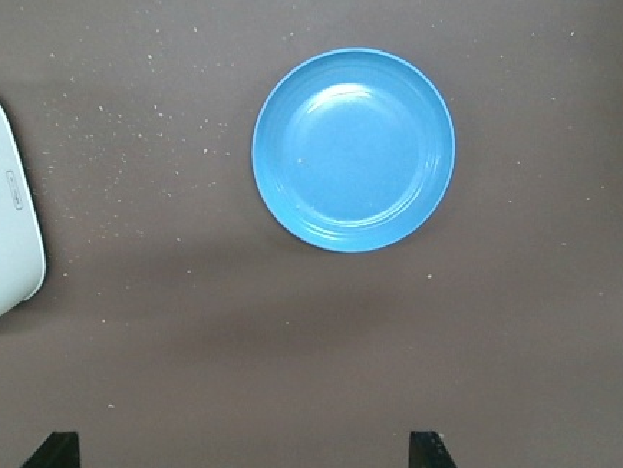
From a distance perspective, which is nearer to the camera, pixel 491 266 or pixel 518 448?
pixel 491 266

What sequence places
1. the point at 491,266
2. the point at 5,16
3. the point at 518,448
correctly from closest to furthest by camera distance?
the point at 5,16 → the point at 491,266 → the point at 518,448

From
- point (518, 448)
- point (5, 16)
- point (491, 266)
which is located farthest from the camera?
point (518, 448)

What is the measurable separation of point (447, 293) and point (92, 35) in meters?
0.447

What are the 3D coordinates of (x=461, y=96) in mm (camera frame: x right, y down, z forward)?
(149, -137, 564)

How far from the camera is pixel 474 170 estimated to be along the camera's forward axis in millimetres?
581

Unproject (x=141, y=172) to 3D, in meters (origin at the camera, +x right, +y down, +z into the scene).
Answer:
(-0.173, -0.062, 0.556)

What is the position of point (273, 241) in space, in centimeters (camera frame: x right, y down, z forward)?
(-4.0, 0.8, 58.2)

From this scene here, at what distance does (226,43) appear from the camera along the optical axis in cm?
53.6

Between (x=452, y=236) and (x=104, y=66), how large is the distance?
39.3cm

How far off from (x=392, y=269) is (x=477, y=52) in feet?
0.766

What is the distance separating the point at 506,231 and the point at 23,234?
19.12 inches

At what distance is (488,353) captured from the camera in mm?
626

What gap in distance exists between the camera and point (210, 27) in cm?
53.2

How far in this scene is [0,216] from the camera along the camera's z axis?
476 mm

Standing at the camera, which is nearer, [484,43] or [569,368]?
[484,43]

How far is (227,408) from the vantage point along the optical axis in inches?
24.38

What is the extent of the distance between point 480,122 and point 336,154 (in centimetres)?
14.9

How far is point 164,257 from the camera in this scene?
1.893 feet

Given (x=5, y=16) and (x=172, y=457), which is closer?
(x=5, y=16)

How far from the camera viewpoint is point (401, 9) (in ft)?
1.776

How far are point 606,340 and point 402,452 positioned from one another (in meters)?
0.260

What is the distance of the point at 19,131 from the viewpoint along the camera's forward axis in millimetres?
538
